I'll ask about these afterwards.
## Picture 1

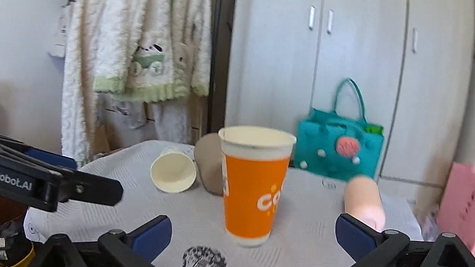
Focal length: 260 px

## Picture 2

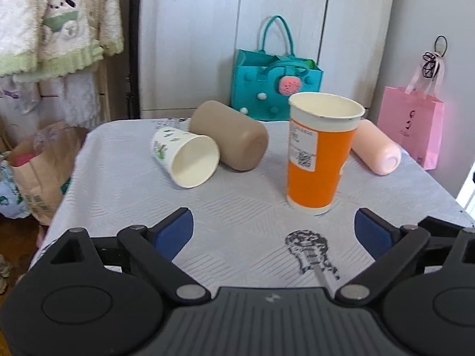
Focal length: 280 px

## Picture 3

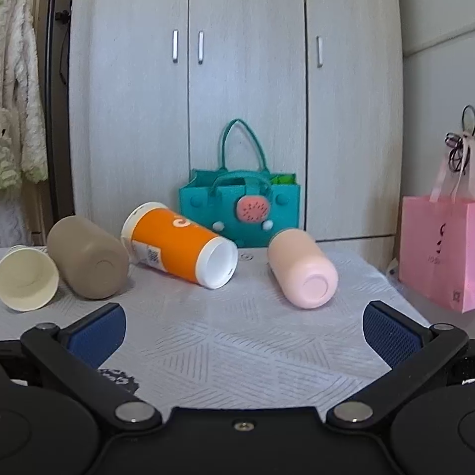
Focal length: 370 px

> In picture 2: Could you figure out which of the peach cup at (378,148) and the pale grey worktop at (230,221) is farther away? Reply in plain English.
Comparing the peach cup at (378,148) with the pale grey worktop at (230,221), the object at greater depth is the peach cup.
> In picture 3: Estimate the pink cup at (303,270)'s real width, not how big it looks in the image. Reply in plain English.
The physical width of the pink cup at (303,270) comes out to 56 millimetres.
